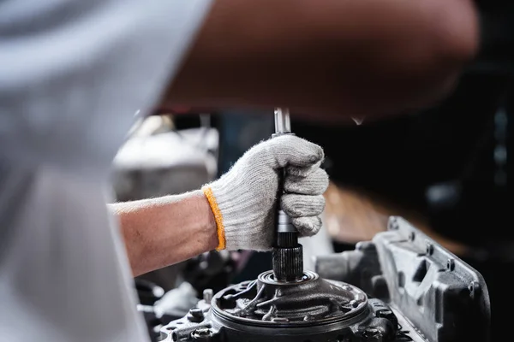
(1) Give the 3D distance separating the ribbed metal cover at pixel 288,263 and the white work glove at pixel 260,193. Answer in centimetres.
Solution: 9.1 cm.
(2) what depth is the white work glove at pixel 260,193 at
Answer in centimetres.
Solution: 95.1 cm.
(3) What's the range from the camera to the yellow cuff on glove at pixel 216,217 (centimetres)?
Solution: 99.4 cm.
(4) What is the maximum extent of the metal shaft at pixel 284,225 (centimetres)?
Solution: 17.1 cm.
(5) how wide the ribbed metal cover is (centimetres)?
Solution: 3.3 cm.
